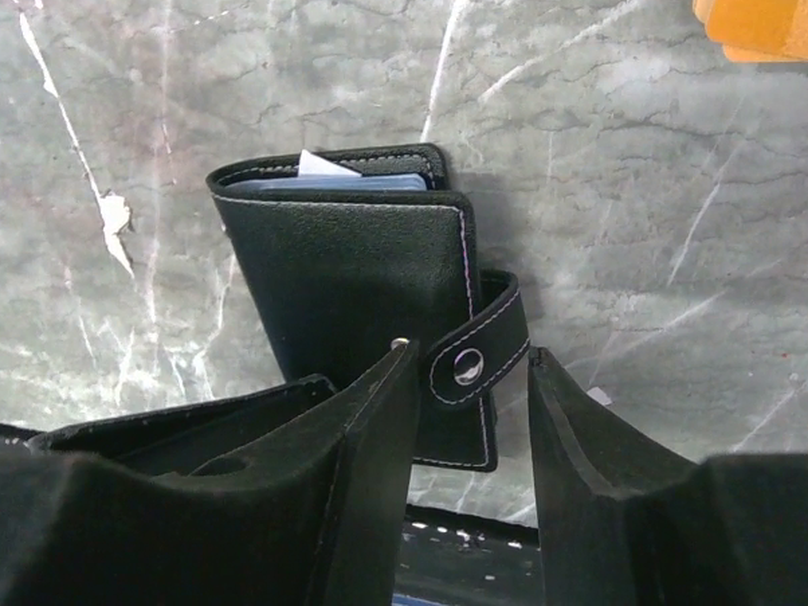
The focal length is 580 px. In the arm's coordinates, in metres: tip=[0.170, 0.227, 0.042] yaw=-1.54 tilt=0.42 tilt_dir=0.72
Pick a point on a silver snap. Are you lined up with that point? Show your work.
Silver snap: at (467, 363)
Spot straight below the gripper: (470, 354)
Offset right in the image ≈ -0.001 m
Offset up in the image ≈ -0.003 m
Image right, in the arm's axes = (cos(yaw), sin(yaw)) = (cos(-1.54), sin(-1.54)) = (0.031, -1.000)
Image up, in the arm's axes = (-sin(yaw), cos(yaw)) = (1.000, 0.031)
Move = offset right × image right + offset up × image up = -0.001 × (0.031, -1.000) + (-0.003) × (1.000, 0.031) = (-0.003, 0.001) m
Goal = tip + move = (0.170, 0.227) + (-0.003, 0.001) = (0.167, 0.228) m
Distance to move = √((-0.003)² + 0.001²) = 0.003 m
Lined up (within 0.02 m)? 0.003 < 0.02, so yes
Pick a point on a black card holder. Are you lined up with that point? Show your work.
Black card holder: at (365, 277)
Spot straight below the gripper: (470, 354)
Offset right in the image ≈ -0.034 m
Offset up in the image ≈ 0.010 m
Image right, in the arm's axes = (cos(yaw), sin(yaw)) = (cos(-1.54), sin(-1.54)) = (0.031, -1.000)
Image up, in the arm's axes = (-sin(yaw), cos(yaw)) = (1.000, 0.031)
Move = offset right × image right + offset up × image up = -0.034 × (0.031, -1.000) + 0.010 × (1.000, 0.031) = (0.009, 0.034) m
Goal = tip + move = (0.170, 0.227) + (0.009, 0.034) = (0.179, 0.261) m
Distance to move = √(0.009² + 0.034²) = 0.035 m
Lined up (within 0.02 m)? 0.035 ≥ 0.02, so no
